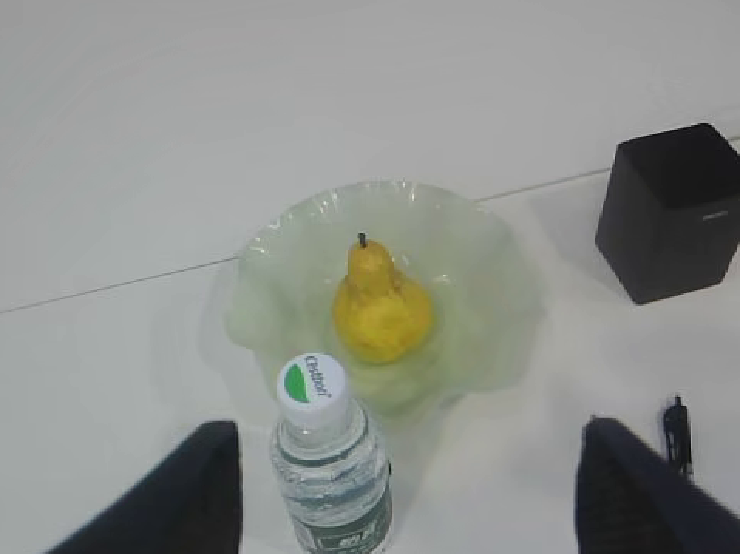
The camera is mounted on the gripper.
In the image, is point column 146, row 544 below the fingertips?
yes
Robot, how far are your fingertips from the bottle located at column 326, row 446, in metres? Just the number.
0.239
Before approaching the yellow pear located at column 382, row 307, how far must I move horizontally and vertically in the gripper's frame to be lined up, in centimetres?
1.3 left / 13.2 down
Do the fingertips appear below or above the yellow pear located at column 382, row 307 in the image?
below
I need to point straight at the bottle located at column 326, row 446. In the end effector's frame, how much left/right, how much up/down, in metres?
0.035 left / 0.128 down
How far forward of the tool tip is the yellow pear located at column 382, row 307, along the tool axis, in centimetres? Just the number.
36.7
